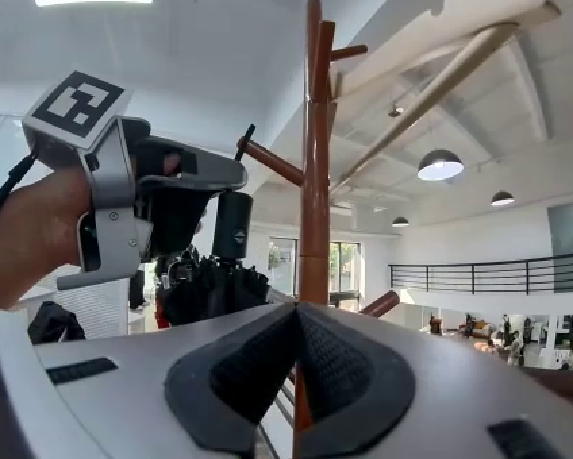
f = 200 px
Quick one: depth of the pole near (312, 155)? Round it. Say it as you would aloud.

twenty-one centimetres

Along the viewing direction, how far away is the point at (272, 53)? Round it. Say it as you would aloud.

one hundred ninety-five centimetres

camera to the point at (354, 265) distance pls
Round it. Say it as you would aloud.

six hundred eighty centimetres

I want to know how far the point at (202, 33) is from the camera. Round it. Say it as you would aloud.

one hundred sixty-four centimetres

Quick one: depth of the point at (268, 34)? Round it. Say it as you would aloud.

one hundred seventy centimetres

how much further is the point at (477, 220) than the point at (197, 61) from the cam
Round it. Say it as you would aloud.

one hundred eighty-five centimetres

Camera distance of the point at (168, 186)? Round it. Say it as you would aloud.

fifteen centimetres

